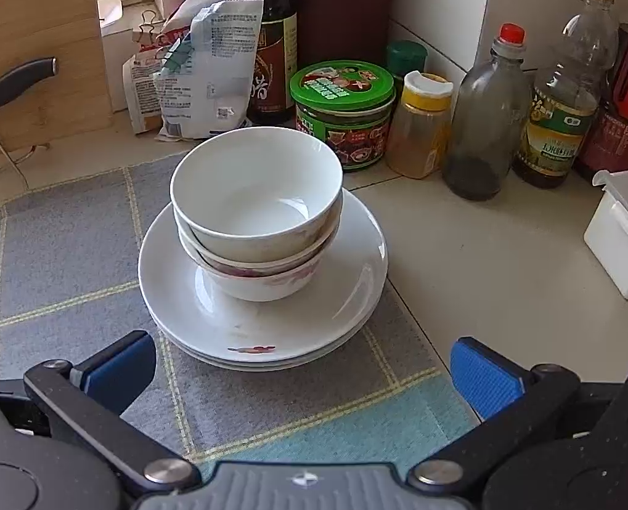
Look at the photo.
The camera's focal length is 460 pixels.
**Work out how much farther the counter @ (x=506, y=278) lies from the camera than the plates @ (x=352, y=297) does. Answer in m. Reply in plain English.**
The additional distance from the camera to the counter @ (x=506, y=278), beyond the plates @ (x=352, y=297), is 0.055 meters.

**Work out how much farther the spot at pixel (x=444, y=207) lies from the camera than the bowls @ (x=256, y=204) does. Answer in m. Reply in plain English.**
The additional distance from the camera to the spot at pixel (x=444, y=207), beyond the bowls @ (x=256, y=204), is 0.107 meters.

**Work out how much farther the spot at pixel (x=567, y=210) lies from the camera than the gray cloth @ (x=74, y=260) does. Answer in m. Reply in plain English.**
The additional distance from the camera to the spot at pixel (x=567, y=210), beyond the gray cloth @ (x=74, y=260), is 0.058 meters.

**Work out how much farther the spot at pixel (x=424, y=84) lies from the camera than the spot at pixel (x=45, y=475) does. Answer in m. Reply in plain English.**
The additional distance from the camera to the spot at pixel (x=424, y=84), beyond the spot at pixel (x=45, y=475), is 0.347 meters.

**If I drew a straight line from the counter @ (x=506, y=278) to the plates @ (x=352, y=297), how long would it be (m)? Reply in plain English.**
The 3D distance between the counter @ (x=506, y=278) and the plates @ (x=352, y=297) comes to 0.150 meters.

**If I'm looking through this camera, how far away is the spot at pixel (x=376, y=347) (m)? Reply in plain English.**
The z-distance from the camera to the spot at pixel (x=376, y=347) is 0.327 meters.

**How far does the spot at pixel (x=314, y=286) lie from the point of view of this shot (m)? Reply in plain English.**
The depth of the spot at pixel (x=314, y=286) is 0.334 meters.

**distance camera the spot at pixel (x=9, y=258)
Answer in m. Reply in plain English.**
In camera coordinates, the spot at pixel (x=9, y=258) has a depth of 0.369 meters.

